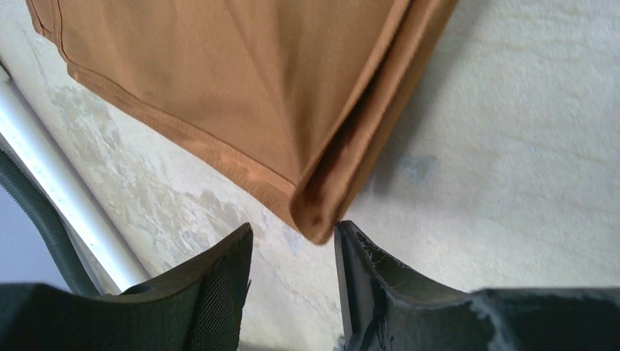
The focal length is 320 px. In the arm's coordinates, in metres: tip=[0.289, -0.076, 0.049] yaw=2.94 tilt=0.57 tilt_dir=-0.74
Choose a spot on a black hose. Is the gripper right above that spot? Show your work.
Black hose: at (22, 190)
Going straight down, the gripper lands at: (316, 210)
Error right in the picture ~ -0.395 m
Error up in the picture ~ -0.113 m (measured parallel to the ground, though from here the point appears above the landing spot)
Picture right, in the arm's axes = (cos(yaw), sin(yaw)) = (cos(2.94), sin(2.94)) = (-0.980, 0.200)
Picture up, in the arm's axes = (-sin(yaw), cos(yaw)) = (-0.200, -0.980)
Move = error right * picture right + error up * picture up = -0.395 * (-0.980, 0.200) + (-0.113) * (-0.200, -0.980) = (0.410, 0.032) m
Target = tip + move = (0.289, -0.076) + (0.410, 0.032) = (0.699, -0.044) m
Length of the move = sqrt(0.410**2 + 0.032**2) = 0.411 m
Lined up (within 0.02 m)? 0.411 >= 0.02, so no
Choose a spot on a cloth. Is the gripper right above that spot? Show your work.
Cloth: at (270, 82)
Going straight down, the gripper lands at: (316, 210)
Error right in the picture ~ -0.029 m
Error up in the picture ~ 0.060 m
Picture right, in the arm's axes = (cos(yaw), sin(yaw)) = (cos(2.94), sin(2.94)) = (-0.980, 0.200)
Picture up, in the arm's axes = (-sin(yaw), cos(yaw)) = (-0.200, -0.980)
Move = error right * picture right + error up * picture up = -0.029 * (-0.980, 0.200) + 0.060 * (-0.200, -0.980) = (0.016, -0.065) m
Target = tip + move = (0.289, -0.076) + (0.016, -0.065) = (0.305, -0.141) m
Length of the move = sqrt(0.016**2 + (-0.065)**2) = 0.067 m
Lined up (within 0.02 m)? 0.067 >= 0.02, so no
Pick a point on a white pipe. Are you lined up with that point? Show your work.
White pipe: at (26, 135)
Going straight down, the gripper lands at: (316, 210)
Error right in the picture ~ -0.291 m
Error up in the picture ~ -0.019 m (measured parallel to the ground, though from here the point appears above the landing spot)
Picture right, in the arm's axes = (cos(yaw), sin(yaw)) = (cos(2.94), sin(2.94)) = (-0.980, 0.200)
Picture up, in the arm's axes = (-sin(yaw), cos(yaw)) = (-0.200, -0.980)
Move = error right * picture right + error up * picture up = -0.291 * (-0.980, 0.200) + (-0.019) * (-0.200, -0.980) = (0.289, -0.040) m
Target = tip + move = (0.289, -0.076) + (0.289, -0.040) = (0.578, -0.116) m
Length of the move = sqrt(0.289**2 + (-0.040)**2) = 0.292 m
Lined up (within 0.02 m)? 0.292 >= 0.02, so no
